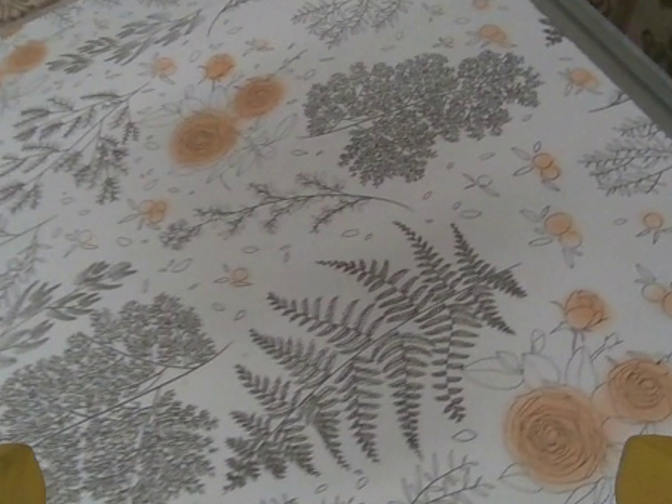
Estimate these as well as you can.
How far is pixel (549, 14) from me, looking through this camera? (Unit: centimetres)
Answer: 34.3 centimetres.
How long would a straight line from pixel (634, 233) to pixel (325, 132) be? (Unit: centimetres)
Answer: 16.5 centimetres.
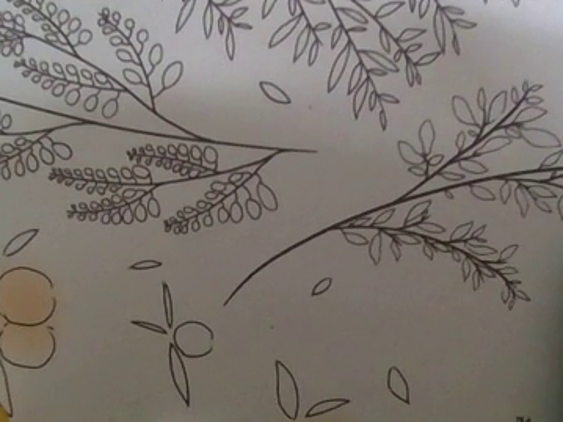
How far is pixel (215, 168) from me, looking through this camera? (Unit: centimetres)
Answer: 10.4 centimetres.
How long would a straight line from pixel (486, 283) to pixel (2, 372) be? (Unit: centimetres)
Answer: 8.5 centimetres.
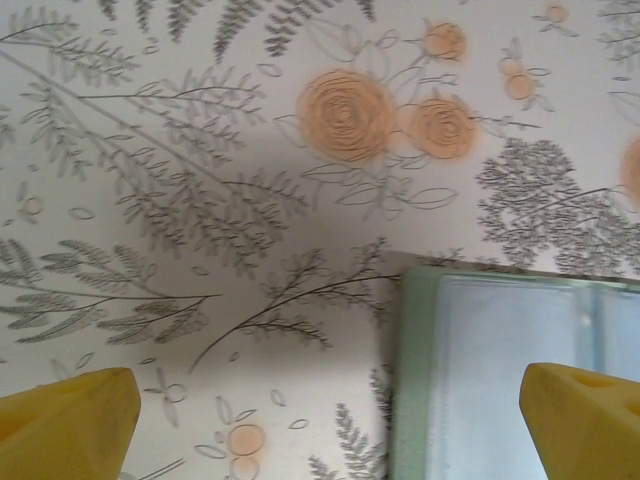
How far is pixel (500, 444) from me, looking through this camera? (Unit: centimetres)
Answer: 15.1 centimetres.
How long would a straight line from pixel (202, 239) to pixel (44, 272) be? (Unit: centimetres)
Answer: 5.6 centimetres.
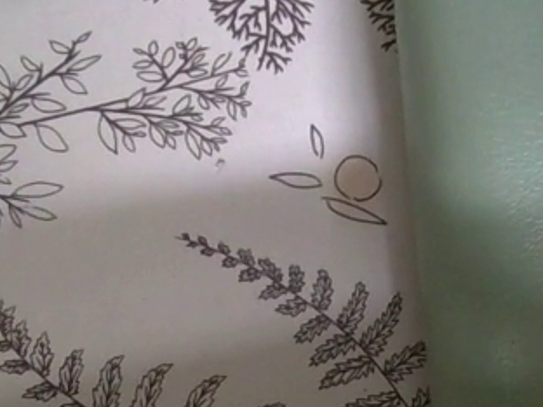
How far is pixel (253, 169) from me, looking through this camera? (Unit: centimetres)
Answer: 10.2 centimetres.
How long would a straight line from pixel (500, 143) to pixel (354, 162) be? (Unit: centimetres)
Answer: 2.3 centimetres.
